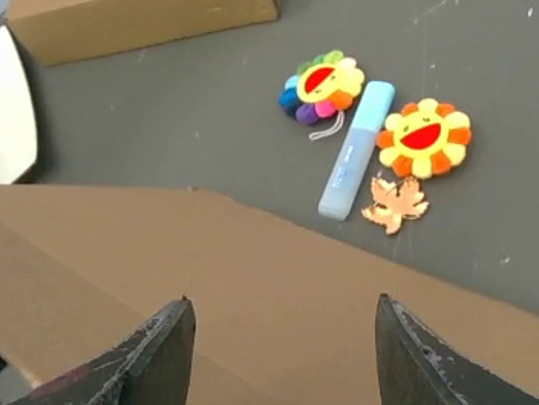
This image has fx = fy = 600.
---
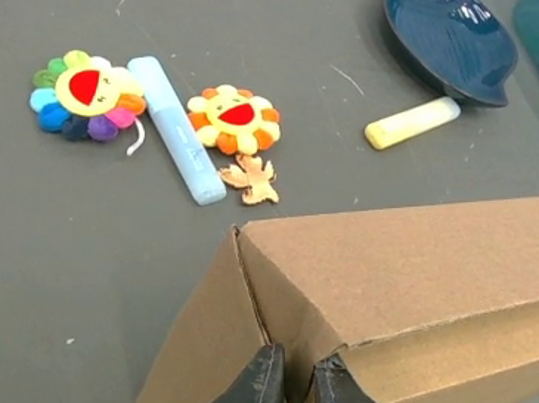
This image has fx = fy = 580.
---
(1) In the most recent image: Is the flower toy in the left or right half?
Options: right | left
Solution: left
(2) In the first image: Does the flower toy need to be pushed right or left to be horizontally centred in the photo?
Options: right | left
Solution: left
